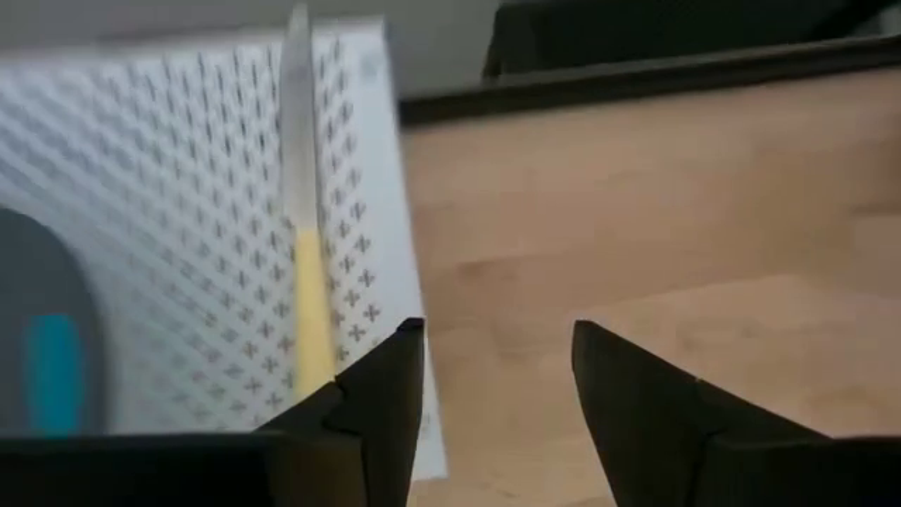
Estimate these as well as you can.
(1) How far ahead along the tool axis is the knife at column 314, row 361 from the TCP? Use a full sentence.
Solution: Moving straight along its axis, the tool tip reaches the level of the knife at column 314, row 361 after 0.068 m.
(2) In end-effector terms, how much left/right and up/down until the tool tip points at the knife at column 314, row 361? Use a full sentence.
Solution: The planar move that aligns the end effector with the knife at column 314, row 361 is 0.069 m to the left and 0.051 m down.
